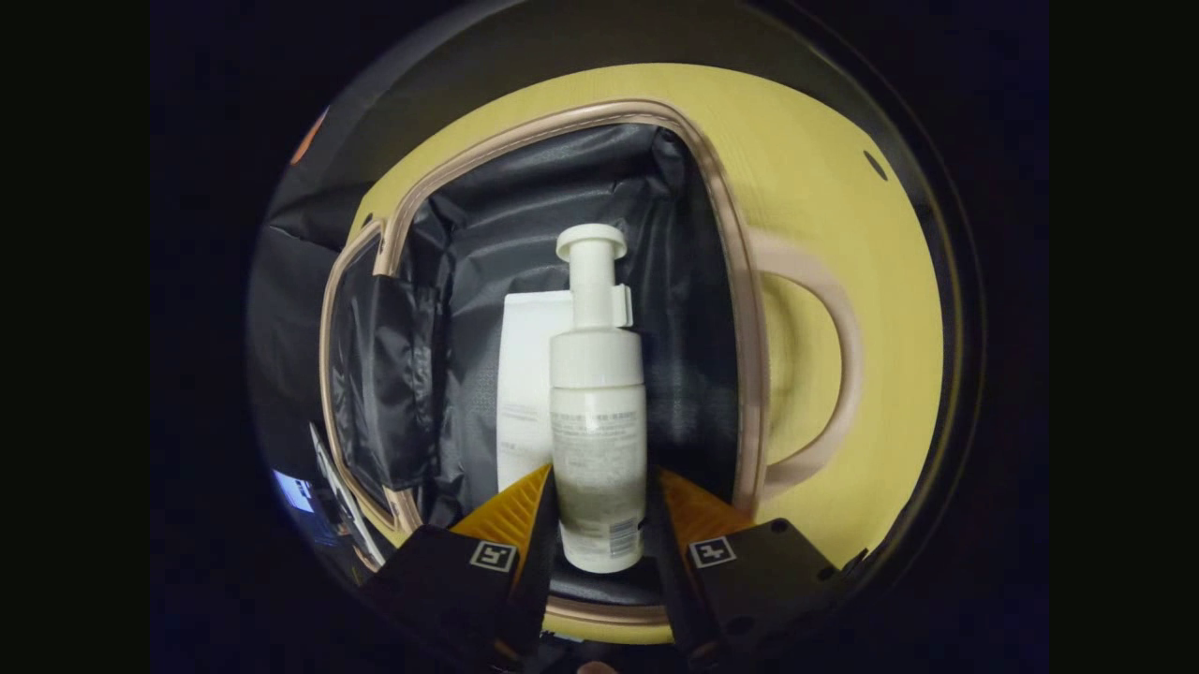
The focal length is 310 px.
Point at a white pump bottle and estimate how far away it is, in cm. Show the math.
Location: (597, 394)
Endpoints: (550, 400), (645, 396)
Apparent span = sqrt((645 - 550)**2 + (400 - 396)**2) = 95 px
Physical span ~ 3.7 cm
Depth = focal length * physical span / apparent span = 310 * 3.7 / 95 = 12.1 cm
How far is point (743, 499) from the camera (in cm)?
10.6
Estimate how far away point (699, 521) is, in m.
0.085
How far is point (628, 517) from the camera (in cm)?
11.4
